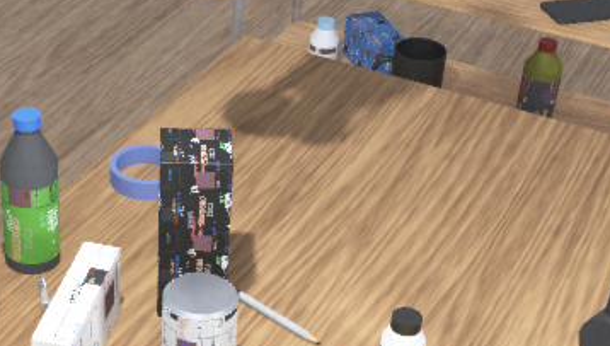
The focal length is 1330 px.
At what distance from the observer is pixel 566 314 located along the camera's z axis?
1.487 metres

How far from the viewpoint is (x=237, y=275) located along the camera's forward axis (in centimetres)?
149.6

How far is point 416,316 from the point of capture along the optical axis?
4.323 feet

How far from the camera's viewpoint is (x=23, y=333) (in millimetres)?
1380
